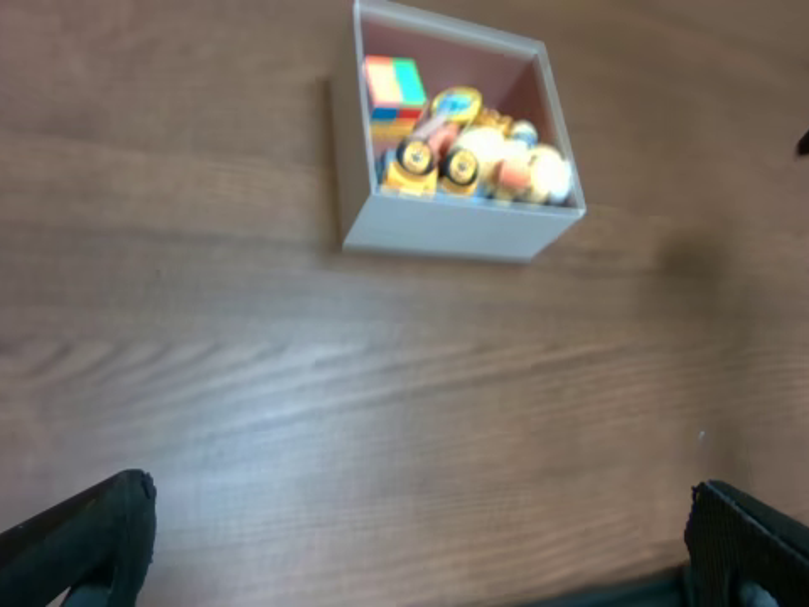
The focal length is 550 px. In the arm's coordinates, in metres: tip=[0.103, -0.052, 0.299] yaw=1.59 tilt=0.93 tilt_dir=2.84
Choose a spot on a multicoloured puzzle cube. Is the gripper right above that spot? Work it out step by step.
Multicoloured puzzle cube: pixel (398, 95)
Where the gripper would land: (230, 528)
Error right in the picture ≈ 0.086 m
Error up in the picture ≈ 0.358 m
Picture right, in the arm's axes = (cos(yaw), sin(yaw)) = (cos(1.59), sin(1.59)) = (-0.019, 1.000)
Picture up, in the arm's axes = (-sin(yaw), cos(yaw)) = (-1.000, -0.019)
Move = error right × picture right + error up × picture up = 0.086 × (-0.019, 1.000) + 0.358 × (-1.000, -0.019) = (-0.360, 0.079) m
Target = tip + move = (0.103, -0.052) + (-0.360, 0.079) = (-0.257, 0.027) m
Length of the move = √((-0.360)² + 0.079²) = 0.369 m
Lined up (within 0.02 m)? 0.369 ≥ 0.02, so no
